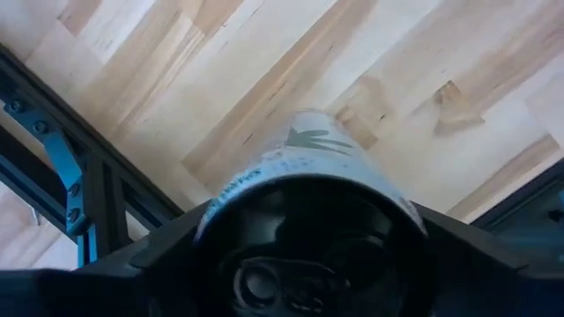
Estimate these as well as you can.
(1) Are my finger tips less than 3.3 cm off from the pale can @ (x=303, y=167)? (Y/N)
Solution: N.
